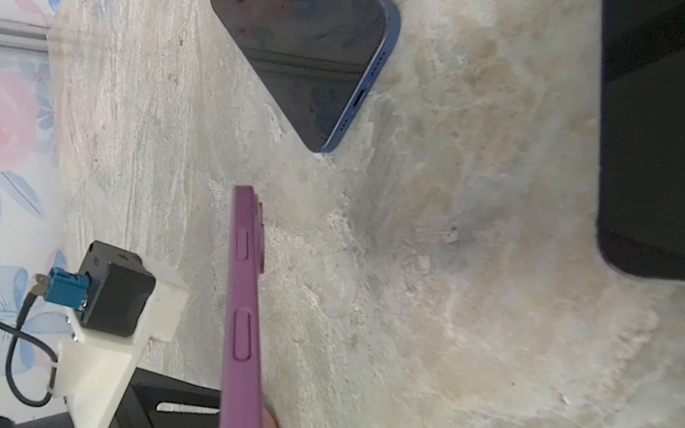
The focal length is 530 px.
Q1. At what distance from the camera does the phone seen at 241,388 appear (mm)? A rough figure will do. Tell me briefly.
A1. Around 98 millimeters.

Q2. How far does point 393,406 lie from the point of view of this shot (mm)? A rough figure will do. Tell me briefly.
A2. Roughly 235 millimeters from the viewpoint.

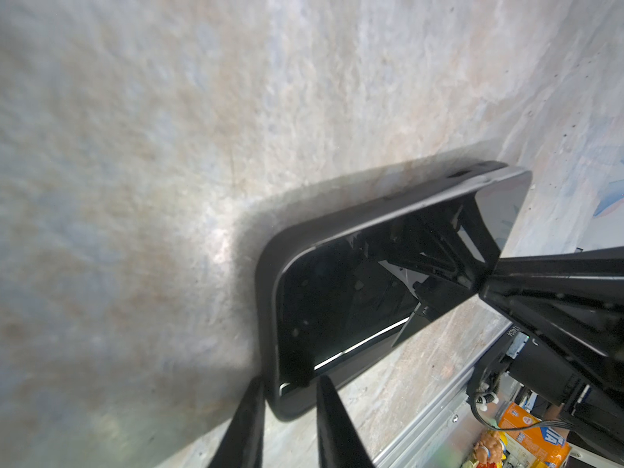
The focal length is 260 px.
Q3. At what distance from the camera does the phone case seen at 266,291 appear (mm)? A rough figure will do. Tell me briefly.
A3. Around 67 millimeters.

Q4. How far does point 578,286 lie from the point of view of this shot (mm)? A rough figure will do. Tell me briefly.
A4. Roughly 131 millimeters from the viewpoint.

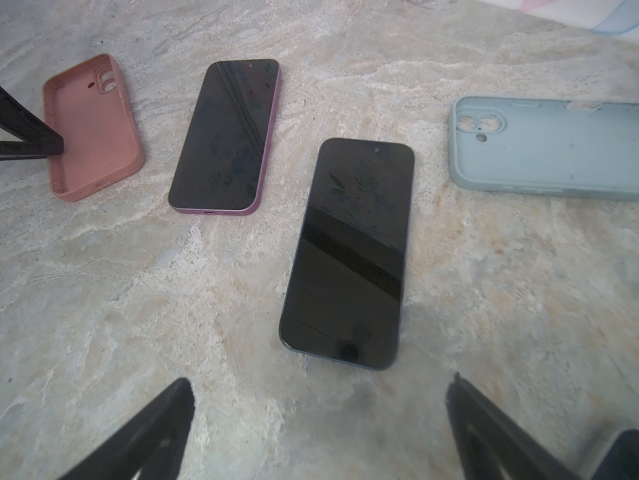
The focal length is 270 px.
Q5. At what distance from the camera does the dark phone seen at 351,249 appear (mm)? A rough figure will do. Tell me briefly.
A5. Around 176 millimeters.

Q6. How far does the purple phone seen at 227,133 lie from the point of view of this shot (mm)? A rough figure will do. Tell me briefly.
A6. Roughly 224 millimeters from the viewpoint.

